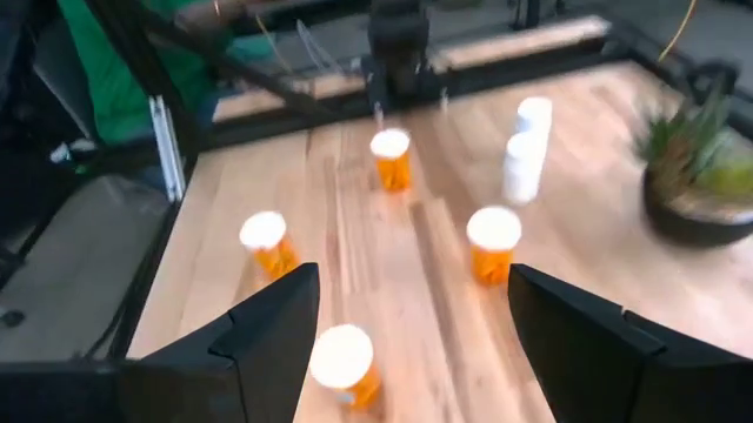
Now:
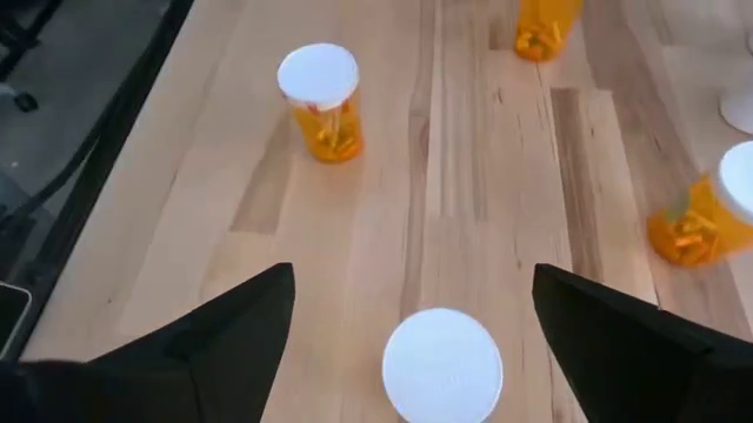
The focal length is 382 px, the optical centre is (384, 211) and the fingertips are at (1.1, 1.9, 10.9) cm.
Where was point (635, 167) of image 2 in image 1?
[462, 238]
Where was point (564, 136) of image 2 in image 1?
[419, 231]
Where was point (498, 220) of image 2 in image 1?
[385, 287]
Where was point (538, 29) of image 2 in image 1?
[394, 175]
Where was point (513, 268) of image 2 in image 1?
[397, 315]
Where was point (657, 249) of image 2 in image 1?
[478, 281]
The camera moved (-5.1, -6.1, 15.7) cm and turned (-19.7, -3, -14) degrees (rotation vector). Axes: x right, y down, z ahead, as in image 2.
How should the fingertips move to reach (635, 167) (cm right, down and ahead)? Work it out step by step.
Match in image 1: (462, 238)
Lens distortion: small
Corrected for the turn = (462, 238) rotated by (19.7, 3, 14) degrees = (493, 127)
Disparity in x = 493 - 635 = -142 px
Pixels from centre = 493 - 384 = 109 px
Depth = (focal length × move right - pixels from centre × move ahead) / disparity = (382 × (-5.1) - 109 × 15.7) / (-142) = (-1948.2 - 1711.3) / (-142) = -3659.5 / (-142) = 25.8 cm
Right of the camera ≈ 17.2 cm
Down from the camera ≈ -3.0 cm
From the fingertips = (right, down, depth) - fingertips = (17.2, -3.0, 25.8) - (1.1, 1.9, 10.9) = (16.1, -4.9, 14.9) cm
Between the fingers? no
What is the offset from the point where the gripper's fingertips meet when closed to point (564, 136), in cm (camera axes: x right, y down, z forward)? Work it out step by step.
Match in image 1: (419, 231)
Lens distortion: small
Corrected for the turn = (419, 231) rotated by (19.7, 3, 14) degrees = (451, 108)
Disparity in x = 451 - 564 = -113 px
Pixels from centre = 451 - 384 = 67 px
Depth = (focal length × move right - pixels from centre × move ahead) / disparity = (382 × (-5.1) - 67 × 15.7) / (-113) = (-1948.2 - 1051.9) / (-113) = -3000.1 / (-113) = 26.5 cm
Right of the camera = (x - centre x) × depth / focal length = (564 - 384) × 26.5 / 382 = 12.5 cm
Down from the camera = (y - centre y) × depth / focal length = (136 - 211) × 26.5 / 382 = -5.2 cm
From the fingertips = (right, down, depth) - fingertips = (12.5, -5.2, 26.5) - (1.1, 1.9, 10.9) = (11.4, -7.1, 15.6) cm
Between the fingers? no
